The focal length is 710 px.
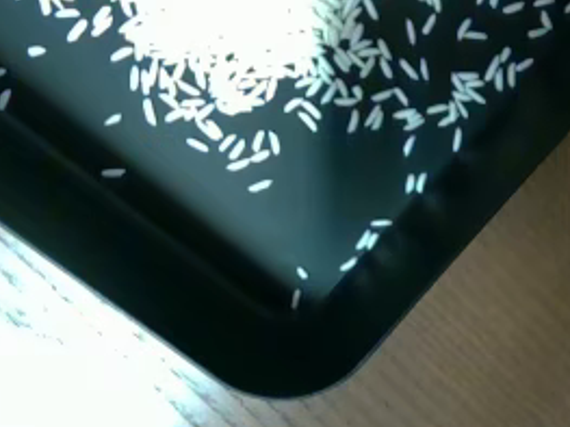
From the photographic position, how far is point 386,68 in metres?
0.201

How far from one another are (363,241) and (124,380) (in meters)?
0.085

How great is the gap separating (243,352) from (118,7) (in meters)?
0.097

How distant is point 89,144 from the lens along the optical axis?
209 millimetres

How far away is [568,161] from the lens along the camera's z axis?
0.679 feet

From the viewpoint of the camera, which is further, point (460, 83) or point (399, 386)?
point (399, 386)

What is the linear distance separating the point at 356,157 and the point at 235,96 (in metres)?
0.038

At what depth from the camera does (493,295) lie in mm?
216

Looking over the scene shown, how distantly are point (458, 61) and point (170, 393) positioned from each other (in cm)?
13.3

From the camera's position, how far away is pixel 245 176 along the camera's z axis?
20.9cm

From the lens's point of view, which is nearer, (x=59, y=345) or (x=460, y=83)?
(x=460, y=83)

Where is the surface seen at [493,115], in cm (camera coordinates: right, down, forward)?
(6.1, -2.9, 20.2)

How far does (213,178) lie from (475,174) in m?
0.075

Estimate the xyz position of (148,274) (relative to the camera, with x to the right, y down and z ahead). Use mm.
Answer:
(-35, 17, 198)

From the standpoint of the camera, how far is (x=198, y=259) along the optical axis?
21.3 cm

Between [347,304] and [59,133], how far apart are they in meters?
0.092

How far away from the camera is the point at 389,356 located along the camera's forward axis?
22.1 cm

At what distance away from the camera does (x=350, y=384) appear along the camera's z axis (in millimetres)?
223

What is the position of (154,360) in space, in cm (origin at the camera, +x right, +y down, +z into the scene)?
(-3.9, 4.5, 22.4)

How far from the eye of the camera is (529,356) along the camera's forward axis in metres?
0.219
